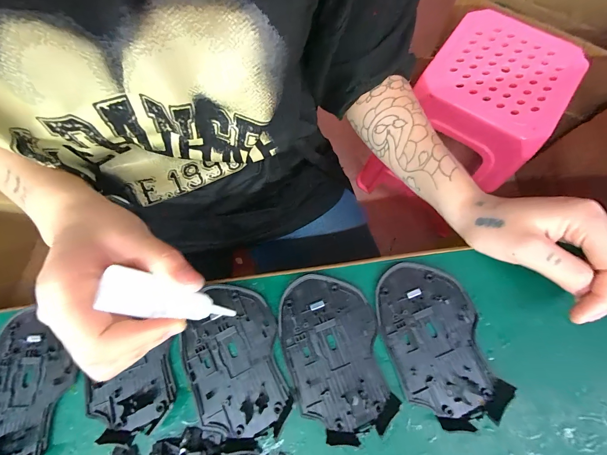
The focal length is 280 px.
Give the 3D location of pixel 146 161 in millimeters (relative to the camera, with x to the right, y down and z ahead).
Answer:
(-160, -68, 291)

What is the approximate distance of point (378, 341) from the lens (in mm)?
220

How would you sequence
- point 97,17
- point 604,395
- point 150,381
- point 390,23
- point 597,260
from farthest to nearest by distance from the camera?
point 604,395 > point 390,23 > point 150,381 > point 597,260 > point 97,17

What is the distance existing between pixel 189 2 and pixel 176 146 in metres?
0.123

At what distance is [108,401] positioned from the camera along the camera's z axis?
0.211 m

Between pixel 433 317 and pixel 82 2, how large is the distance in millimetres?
301

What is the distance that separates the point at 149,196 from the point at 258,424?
0.736ft

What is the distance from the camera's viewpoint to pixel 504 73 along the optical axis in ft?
2.065

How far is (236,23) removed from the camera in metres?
0.188

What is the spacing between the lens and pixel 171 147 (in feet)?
0.868

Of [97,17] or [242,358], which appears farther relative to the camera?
[242,358]

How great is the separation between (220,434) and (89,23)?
0.271m

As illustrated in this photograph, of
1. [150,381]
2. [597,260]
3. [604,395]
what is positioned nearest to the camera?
[597,260]

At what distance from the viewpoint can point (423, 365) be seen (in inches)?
8.41

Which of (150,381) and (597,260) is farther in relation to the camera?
(150,381)

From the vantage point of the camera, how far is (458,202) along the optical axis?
250mm

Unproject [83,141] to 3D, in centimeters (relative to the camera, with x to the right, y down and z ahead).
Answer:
(-17.4, -6.8, 22.5)

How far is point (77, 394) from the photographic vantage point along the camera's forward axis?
0.708 ft

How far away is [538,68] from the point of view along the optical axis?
62.8 cm

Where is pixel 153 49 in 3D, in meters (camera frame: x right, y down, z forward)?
(-0.094, -0.111, 0.178)

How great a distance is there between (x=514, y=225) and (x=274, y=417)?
22.4cm

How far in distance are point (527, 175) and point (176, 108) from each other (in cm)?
121.5
